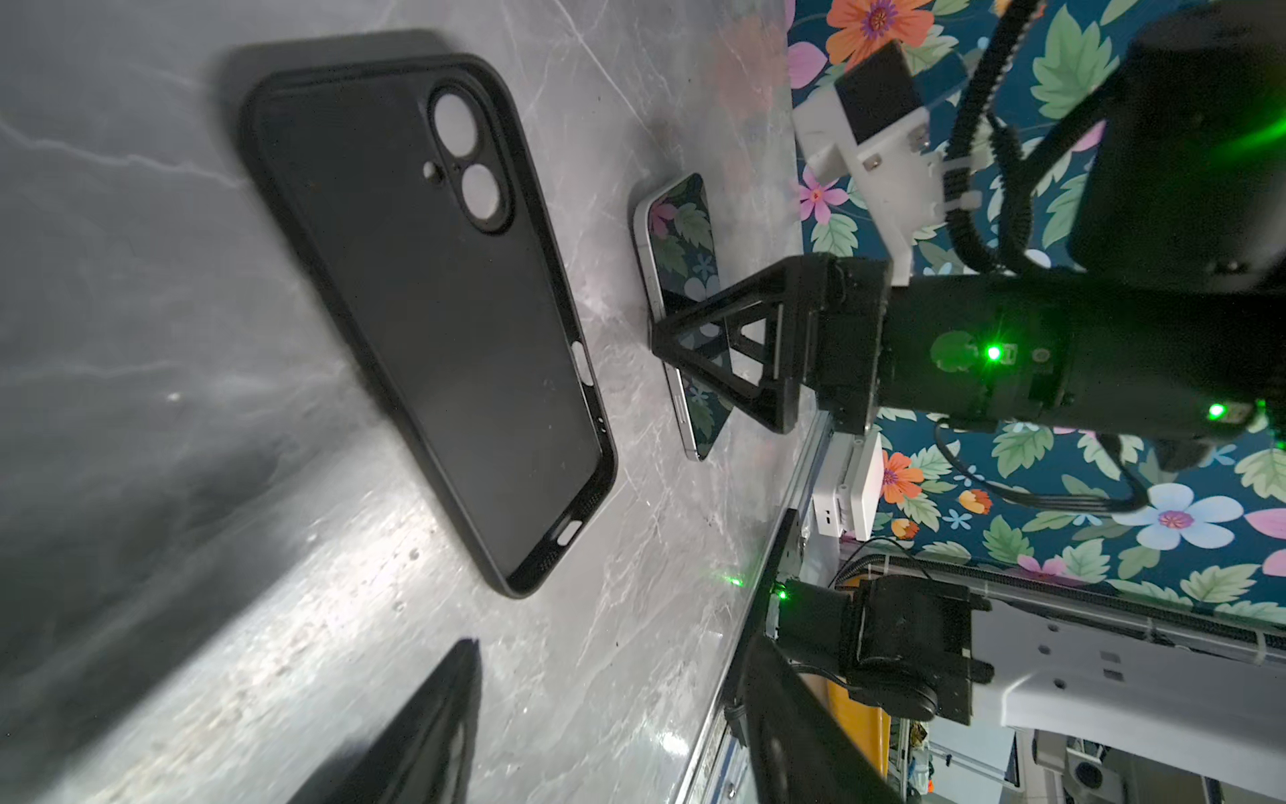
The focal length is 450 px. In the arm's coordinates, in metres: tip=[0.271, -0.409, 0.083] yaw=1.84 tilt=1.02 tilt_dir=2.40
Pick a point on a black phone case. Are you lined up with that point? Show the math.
Black phone case: at (449, 297)
Spot straight below the gripper: (422, 590)
Gap right in the picture ≈ 0.006 m
Gap up in the picture ≈ 0.082 m
Picture right, in the arm's axes = (cos(yaw), sin(yaw)) = (cos(1.84), sin(1.84)) = (-0.266, 0.964)
Picture up, in the arm's axes = (-sin(yaw), cos(yaw)) = (-0.964, -0.266)
Move = gap right · picture right + gap up · picture up = 0.006 · (-0.266, 0.964) + 0.082 · (-0.964, -0.266) = (-0.081, -0.016) m
New position = tip + move = (0.271, -0.409) + (-0.081, -0.016) = (0.190, -0.425) m
Distance to move = √((-0.081)² + (-0.016)²) = 0.083 m
Lined up (within 0.02 m)? 0.083 ≥ 0.02, so no
